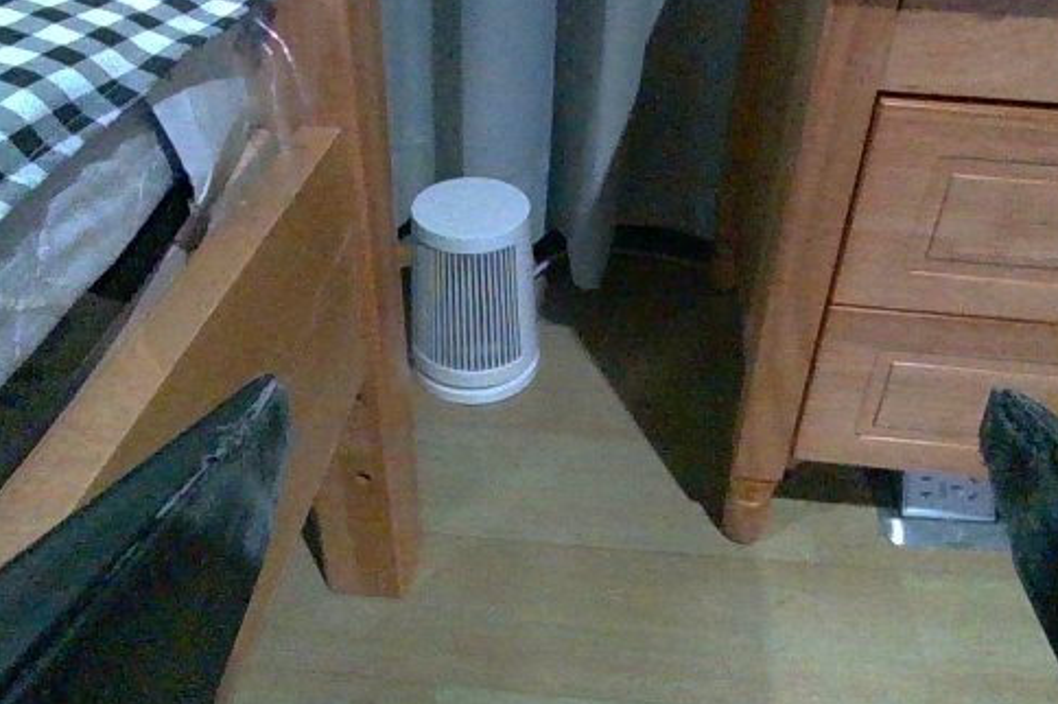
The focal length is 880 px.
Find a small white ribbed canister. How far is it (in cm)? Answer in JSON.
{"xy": [471, 289], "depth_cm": 81.6}
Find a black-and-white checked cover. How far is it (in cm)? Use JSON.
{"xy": [14, 66], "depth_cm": 26.3}
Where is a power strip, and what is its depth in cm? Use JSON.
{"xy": [947, 497], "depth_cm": 74.0}
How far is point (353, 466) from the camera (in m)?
0.594
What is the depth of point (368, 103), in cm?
46.6
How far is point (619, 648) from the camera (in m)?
0.658
